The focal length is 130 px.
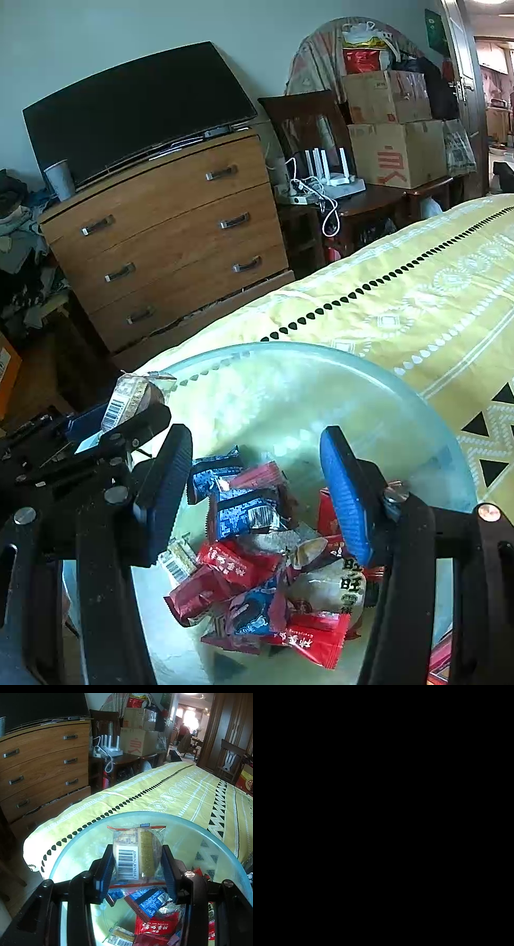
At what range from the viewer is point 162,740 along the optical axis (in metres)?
1.673

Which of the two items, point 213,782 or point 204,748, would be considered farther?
point 204,748

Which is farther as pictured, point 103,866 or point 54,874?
point 54,874

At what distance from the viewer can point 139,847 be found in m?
0.106

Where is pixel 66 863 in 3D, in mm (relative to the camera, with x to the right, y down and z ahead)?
(-86, 63, 169)

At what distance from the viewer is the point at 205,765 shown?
5.459 feet

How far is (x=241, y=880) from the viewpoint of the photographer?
17.1cm

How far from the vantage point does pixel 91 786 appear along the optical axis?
1339mm

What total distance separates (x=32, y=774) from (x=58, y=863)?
796 millimetres

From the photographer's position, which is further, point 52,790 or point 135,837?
point 52,790

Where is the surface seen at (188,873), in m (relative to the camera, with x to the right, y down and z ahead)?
(0.038, 0.034, 0.071)

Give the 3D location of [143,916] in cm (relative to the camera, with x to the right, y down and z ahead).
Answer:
(2.5, 15.4, 17.0)

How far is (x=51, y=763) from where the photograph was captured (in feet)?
2.437

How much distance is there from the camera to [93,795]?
0.513 meters

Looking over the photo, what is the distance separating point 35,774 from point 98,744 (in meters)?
0.724

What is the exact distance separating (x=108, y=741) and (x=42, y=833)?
1.169m

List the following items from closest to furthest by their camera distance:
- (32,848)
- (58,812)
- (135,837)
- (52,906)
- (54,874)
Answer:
(52,906), (135,837), (54,874), (32,848), (58,812)

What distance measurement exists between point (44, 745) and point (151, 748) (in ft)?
4.209

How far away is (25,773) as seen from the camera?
24.41 inches

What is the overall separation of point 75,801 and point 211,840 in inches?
41.57

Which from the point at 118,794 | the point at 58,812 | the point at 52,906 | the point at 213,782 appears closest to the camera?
the point at 52,906

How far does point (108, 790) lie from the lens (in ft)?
1.790

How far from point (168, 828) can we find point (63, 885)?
25.5cm
